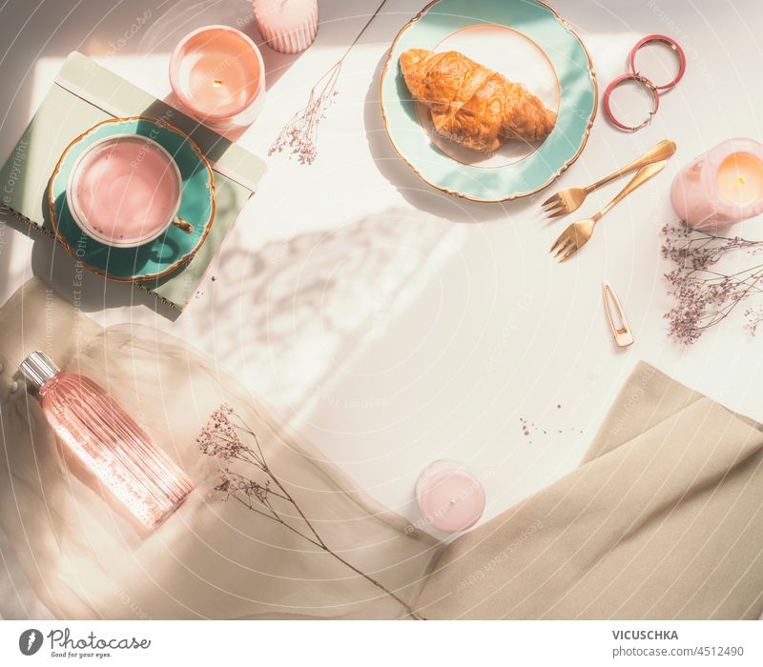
Q: How long would a straight line from the gold rimmed plate @ <158, 248> to the gold fork @ <581, 193> be? Answer in centimeters.
A: The actual distance between the gold rimmed plate @ <158, 248> and the gold fork @ <581, 193> is close to 37.7 cm.
Q: depth from camera for the pink candle in glass jar @ <218, 76>
Answer in centimeters.
A: The pink candle in glass jar @ <218, 76> sits 66.8 cm from the camera.
Q: Where along the depth axis is the gold rimmed plate @ <158, 248>, counting from the camera? Answer in centimeters.
A: The gold rimmed plate @ <158, 248> lies at roughly 66.2 cm from the camera.
Q: Checking: how far is the teacup from my camera right now? Answer in centimeters.
A: The estimated depth of the teacup from the camera is 65.1 cm.
Q: how far away is the croissant @ <474, 100> from the pink candle in glass jar @ <218, 76>
Answer in centimeters.
A: The pink candle in glass jar @ <218, 76> and the croissant @ <474, 100> are 22.0 cm apart.
